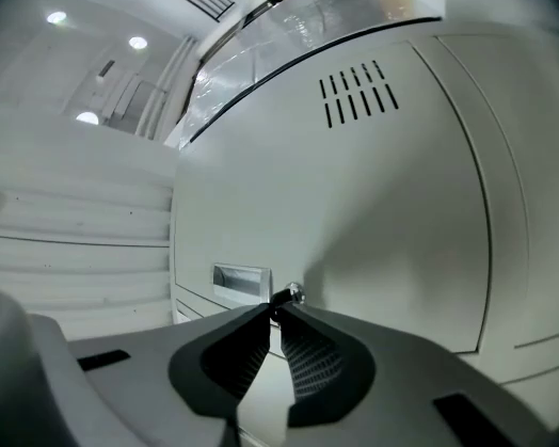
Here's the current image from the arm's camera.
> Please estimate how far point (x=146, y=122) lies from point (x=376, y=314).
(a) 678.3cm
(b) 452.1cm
(b)
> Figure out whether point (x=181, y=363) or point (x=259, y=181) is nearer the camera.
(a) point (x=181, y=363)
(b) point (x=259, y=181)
(a)
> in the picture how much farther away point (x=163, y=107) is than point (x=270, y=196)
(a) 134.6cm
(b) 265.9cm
(b)
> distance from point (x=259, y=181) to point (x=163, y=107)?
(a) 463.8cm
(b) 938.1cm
(a)
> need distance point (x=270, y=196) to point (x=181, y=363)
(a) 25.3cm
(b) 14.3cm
(b)
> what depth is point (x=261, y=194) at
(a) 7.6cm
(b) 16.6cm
(b)
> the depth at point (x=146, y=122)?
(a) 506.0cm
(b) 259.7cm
(b)
